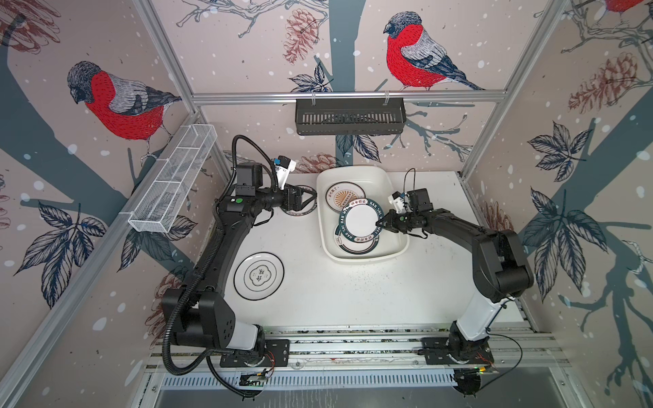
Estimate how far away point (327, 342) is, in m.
0.780
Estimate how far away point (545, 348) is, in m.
0.761
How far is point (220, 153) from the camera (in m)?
1.168
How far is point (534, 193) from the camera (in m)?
0.821
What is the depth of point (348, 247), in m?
0.966
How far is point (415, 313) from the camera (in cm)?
82.3
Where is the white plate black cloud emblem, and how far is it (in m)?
(258, 275), 0.903 m
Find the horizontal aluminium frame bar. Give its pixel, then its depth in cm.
(501, 99), 93.9 cm
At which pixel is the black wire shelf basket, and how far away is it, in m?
(313, 116), 0.955 m
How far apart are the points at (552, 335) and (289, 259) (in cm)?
89.7
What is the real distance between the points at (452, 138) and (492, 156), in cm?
18.1
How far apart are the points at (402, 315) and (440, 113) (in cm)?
80.2
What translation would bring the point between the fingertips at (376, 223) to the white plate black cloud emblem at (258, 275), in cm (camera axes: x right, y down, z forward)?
-43.7, 18.6, -3.9
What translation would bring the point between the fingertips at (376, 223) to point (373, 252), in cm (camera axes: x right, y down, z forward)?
-0.9, 10.9, 0.7
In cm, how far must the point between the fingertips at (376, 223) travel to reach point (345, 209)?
13.9
